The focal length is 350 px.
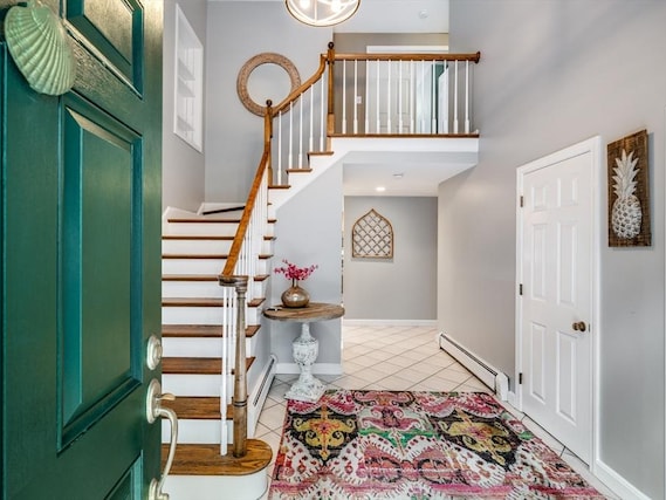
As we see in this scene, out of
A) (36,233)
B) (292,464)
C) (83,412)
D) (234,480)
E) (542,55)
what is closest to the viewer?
(36,233)

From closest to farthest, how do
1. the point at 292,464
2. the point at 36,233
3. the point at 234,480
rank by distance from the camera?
the point at 36,233
the point at 234,480
the point at 292,464

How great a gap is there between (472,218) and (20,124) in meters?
3.95

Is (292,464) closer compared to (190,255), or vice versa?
(292,464)

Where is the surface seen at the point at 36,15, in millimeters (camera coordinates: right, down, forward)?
(-346, -273, 389)

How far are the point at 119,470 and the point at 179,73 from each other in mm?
4559

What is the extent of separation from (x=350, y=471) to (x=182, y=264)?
2.12m

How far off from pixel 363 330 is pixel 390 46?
458 cm

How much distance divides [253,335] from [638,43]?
2.87 m

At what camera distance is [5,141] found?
0.37 meters

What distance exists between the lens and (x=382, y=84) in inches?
218

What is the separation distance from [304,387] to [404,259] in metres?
3.60

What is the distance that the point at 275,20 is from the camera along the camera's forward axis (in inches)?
190

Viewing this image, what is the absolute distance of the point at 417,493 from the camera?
6.49 ft

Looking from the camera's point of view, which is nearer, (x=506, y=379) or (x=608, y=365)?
(x=608, y=365)

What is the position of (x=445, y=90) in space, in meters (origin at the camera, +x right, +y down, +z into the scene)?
(1.33, -1.90, 4.21)

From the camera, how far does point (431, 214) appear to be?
6.24m

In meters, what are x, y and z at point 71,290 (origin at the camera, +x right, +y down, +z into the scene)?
(-0.39, 0.06, 0.50)

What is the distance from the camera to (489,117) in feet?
11.4

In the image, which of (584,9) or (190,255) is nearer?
(584,9)

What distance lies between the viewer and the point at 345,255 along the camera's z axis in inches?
244

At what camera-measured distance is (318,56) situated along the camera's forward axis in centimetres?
493

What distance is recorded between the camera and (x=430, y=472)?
2161mm
